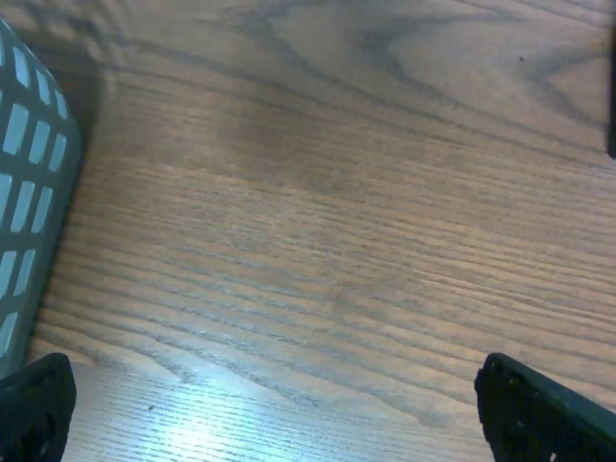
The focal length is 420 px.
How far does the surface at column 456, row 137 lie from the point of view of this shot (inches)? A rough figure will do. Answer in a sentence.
Seen from the camera, the surface at column 456, row 137 lies at a depth of 12 in.
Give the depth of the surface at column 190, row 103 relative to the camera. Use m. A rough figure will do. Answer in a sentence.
From the lens, the surface at column 190, row 103 is about 0.28 m away.
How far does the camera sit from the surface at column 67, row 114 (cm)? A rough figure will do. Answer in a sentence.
From the viewpoint of this photo, the surface at column 67, row 114 is 24 cm away.
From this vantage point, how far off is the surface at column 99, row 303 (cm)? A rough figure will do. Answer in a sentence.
The distance from the camera to the surface at column 99, row 303 is 27 cm.
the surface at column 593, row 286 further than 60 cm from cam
no
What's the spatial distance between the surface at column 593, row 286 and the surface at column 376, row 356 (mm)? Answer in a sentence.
The surface at column 593, row 286 and the surface at column 376, row 356 sit about 153 mm from each other.
